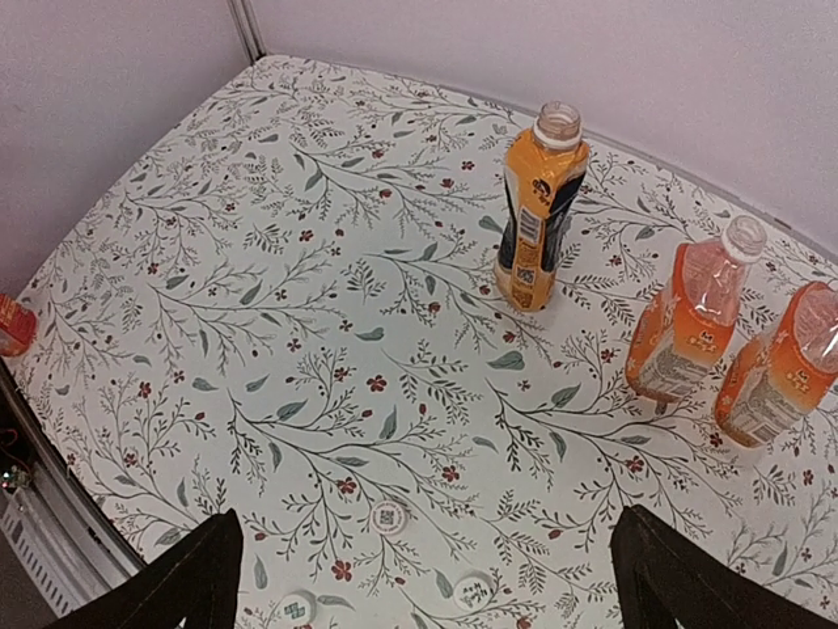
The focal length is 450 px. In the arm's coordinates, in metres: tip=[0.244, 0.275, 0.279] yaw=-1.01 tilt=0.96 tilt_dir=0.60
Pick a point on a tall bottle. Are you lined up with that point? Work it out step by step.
Tall bottle: at (541, 209)
Where the gripper would land, going straight down: (447, 543)
Offset right in the picture: about 0.074 m
Offset up in the picture: about 0.197 m
Picture right, in the arm's axes = (cos(yaw), sin(yaw)) = (cos(-1.01), sin(-1.01)) = (0.532, -0.847)
Picture up, in the arm's axes = (-sin(yaw), cos(yaw)) = (0.847, 0.532)
Move = offset right * picture right + offset up * picture up = 0.074 * (0.532, -0.847) + 0.197 * (0.847, 0.532) = (0.206, 0.042) m
New position = tip + move = (0.244, 0.275) + (0.206, 0.042) = (0.450, 0.317) m
Distance to move = sqrt(0.206^2 + 0.042^2) = 0.210 m
Lined up (within 0.02 m)? 0.210 >= 0.02, so no
